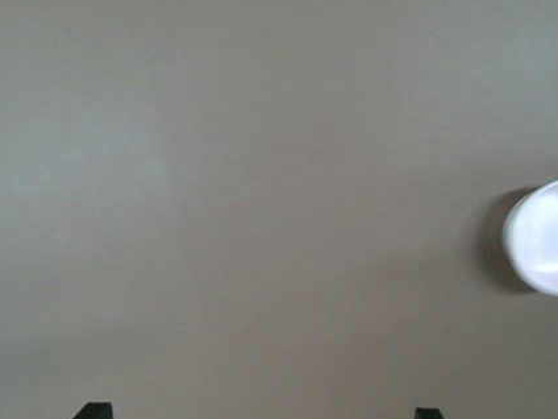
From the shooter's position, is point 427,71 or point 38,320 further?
point 38,320

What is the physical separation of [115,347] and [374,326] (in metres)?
0.30

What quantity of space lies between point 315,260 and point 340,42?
0.768ft

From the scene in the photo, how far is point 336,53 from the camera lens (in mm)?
548

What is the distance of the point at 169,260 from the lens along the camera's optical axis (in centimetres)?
57.5

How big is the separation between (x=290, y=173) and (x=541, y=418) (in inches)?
16.14

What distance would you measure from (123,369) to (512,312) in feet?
1.49

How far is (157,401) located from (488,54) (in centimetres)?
53.6

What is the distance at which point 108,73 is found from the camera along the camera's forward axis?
1.837 ft

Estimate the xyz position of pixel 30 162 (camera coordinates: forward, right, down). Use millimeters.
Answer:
(572, -273, -51)

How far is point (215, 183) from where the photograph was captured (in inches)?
22.28

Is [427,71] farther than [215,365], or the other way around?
[215,365]

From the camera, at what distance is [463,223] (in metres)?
0.56

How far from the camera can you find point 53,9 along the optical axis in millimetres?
556

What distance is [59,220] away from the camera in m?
0.58

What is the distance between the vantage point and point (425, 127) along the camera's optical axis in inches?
21.67

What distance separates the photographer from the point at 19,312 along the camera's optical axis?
23.15 inches

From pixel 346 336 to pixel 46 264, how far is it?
0.35m

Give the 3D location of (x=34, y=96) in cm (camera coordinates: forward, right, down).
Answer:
(56.6, -26.3, -12.1)

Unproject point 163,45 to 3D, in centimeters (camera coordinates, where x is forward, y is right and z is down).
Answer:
(55.5, -12.1, -17.3)
